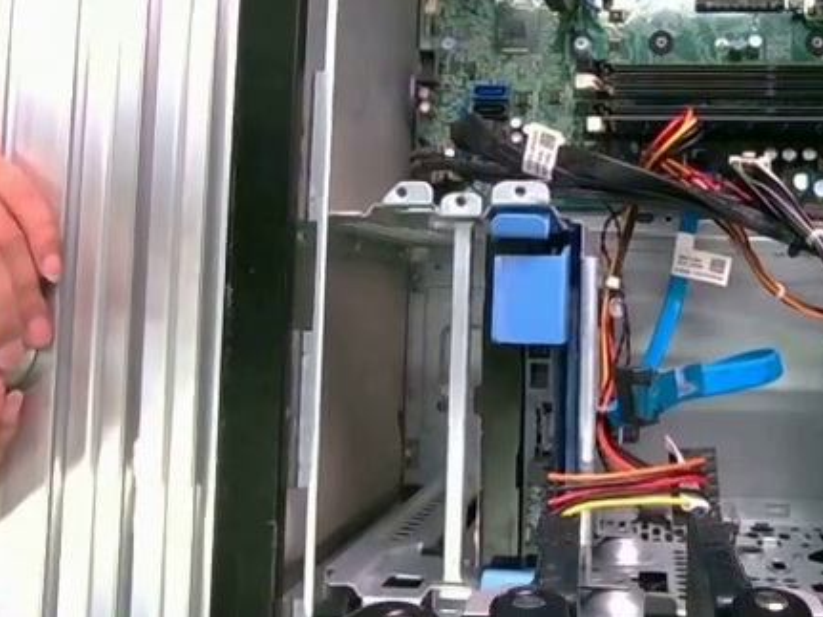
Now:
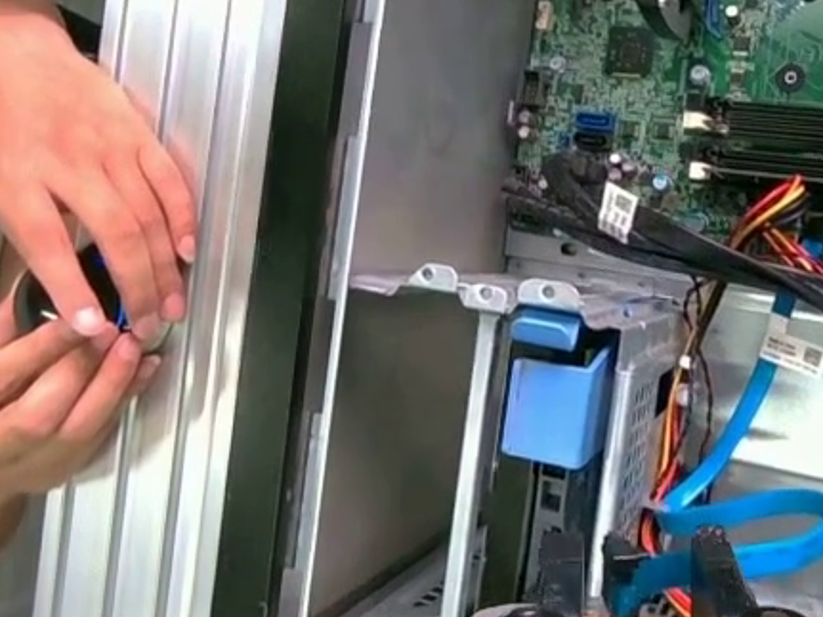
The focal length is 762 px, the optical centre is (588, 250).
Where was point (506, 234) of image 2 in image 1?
hidden
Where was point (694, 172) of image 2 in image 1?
[591, 125]
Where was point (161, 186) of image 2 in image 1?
[16, 202]
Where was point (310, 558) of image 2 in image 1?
[313, 477]
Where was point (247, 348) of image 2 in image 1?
[230, 276]
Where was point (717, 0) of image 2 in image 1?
out of view
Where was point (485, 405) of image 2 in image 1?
[469, 305]
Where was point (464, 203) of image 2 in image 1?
[381, 170]
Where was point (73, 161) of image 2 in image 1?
out of view
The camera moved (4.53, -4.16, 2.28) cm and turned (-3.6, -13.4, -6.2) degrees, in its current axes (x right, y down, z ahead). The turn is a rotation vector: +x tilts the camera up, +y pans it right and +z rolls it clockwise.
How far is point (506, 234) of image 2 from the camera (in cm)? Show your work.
Same point in image 1: hidden, so can't triangulate
Estimated depth ≈ 35.9 cm
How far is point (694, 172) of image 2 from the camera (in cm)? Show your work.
Same point in image 1: (591, 125)
Lens distortion: small
Corrected for the turn = (591, 125) rotated by (3.6, 13.4, 6.2) degrees = (791, 81)
Parallax in x = 791 - 694 = 97 px
Pixels from centre = 791 - 588 = 203 px
Depth = (focal length * move right - pixels from centre * move ahead) / parallax = (762 * 4.53 - 203 * 2.28) / 97 = (3451.86 - 462.84) / 97 = 2989.02 / 97 = 30.8 cm
